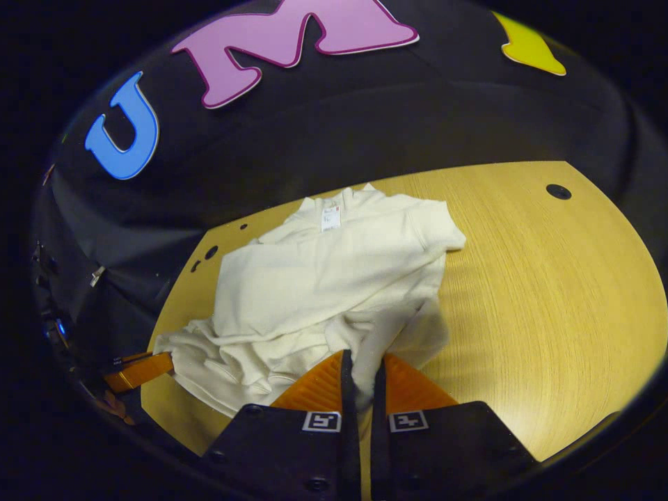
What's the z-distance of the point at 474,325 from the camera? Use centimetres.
Looks like 20.6 cm.
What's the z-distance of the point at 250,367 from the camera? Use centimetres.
Looks like 24.8 cm.
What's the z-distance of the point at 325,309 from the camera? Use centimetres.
Looks like 27.9 cm.
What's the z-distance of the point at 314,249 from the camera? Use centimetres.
Looks like 38.1 cm.
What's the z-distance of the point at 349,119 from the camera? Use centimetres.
Looks like 33.0 cm.
